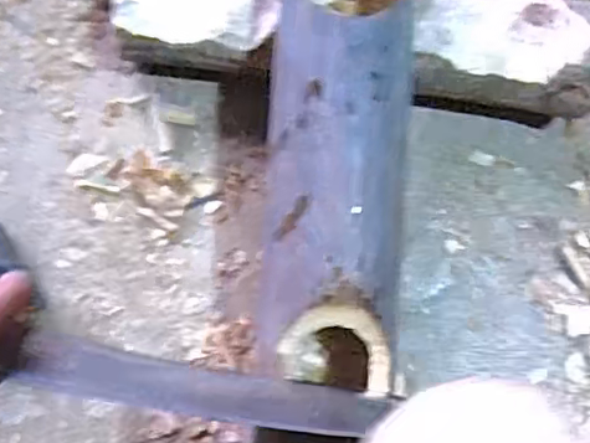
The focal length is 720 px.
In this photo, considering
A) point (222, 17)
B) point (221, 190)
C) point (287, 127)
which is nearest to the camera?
point (287, 127)

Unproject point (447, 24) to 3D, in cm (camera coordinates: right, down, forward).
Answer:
(9.2, -11.9, 43.2)

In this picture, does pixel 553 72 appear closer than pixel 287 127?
No

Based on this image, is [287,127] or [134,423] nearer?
[287,127]

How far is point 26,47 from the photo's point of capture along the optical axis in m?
0.476

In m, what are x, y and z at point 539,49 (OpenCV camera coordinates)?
(0.151, -0.106, 0.440)

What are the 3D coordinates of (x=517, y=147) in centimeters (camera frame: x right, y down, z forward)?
(15.3, -5.1, 49.5)

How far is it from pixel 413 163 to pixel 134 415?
24.3 cm

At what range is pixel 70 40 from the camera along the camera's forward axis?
47.8 cm

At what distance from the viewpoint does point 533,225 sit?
48.6 centimetres

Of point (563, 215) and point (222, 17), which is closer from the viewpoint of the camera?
point (222, 17)

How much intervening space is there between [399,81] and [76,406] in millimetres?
280

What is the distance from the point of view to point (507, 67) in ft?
1.437

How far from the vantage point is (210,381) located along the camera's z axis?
1.216ft

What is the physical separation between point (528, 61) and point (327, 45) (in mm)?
145

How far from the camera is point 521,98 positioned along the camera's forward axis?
449mm

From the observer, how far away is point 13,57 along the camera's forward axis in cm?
47.4

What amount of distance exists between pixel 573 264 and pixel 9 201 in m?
0.371

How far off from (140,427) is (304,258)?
0.171 metres

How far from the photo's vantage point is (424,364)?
0.473 metres

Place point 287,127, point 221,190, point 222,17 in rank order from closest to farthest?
point 287,127, point 222,17, point 221,190

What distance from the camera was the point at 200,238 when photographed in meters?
0.469

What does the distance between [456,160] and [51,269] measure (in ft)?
0.903
